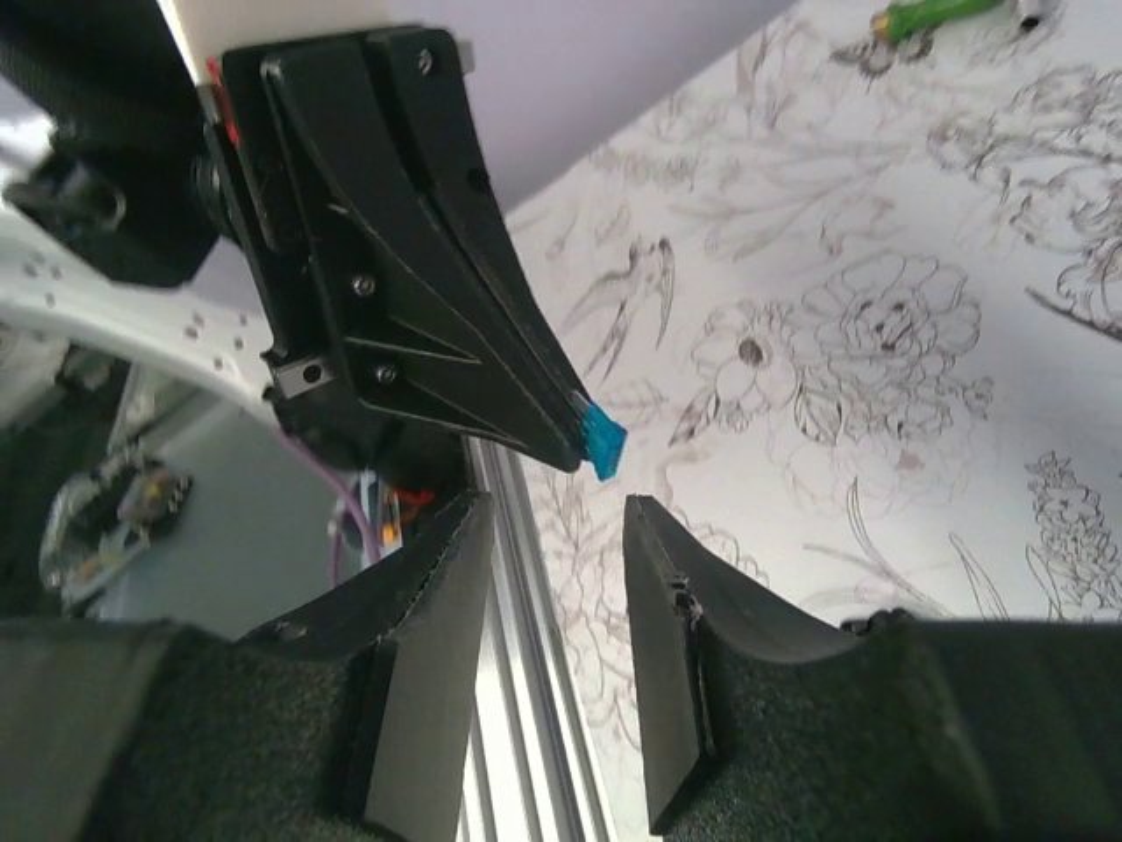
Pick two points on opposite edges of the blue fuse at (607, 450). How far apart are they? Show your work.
True size ~ 1.8 cm
Edges: (599, 405), (612, 476)
Size in pixels = sqrt((612 - 599)**2 + (476 - 405)**2) = 72 px
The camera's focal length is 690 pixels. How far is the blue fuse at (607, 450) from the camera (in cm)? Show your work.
Distance from the camera = focal length * true size / size in pixels = 690 * 1.8 / 72 = 17.2 cm
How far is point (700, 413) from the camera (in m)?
0.459
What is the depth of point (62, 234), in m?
0.278
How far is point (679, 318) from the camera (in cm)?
51.2
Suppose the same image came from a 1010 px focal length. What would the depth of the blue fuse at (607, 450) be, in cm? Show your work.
Distance from the camera = focal length * true size / size in pixels = 1010 * 1.8 / 72 = 25.2 cm
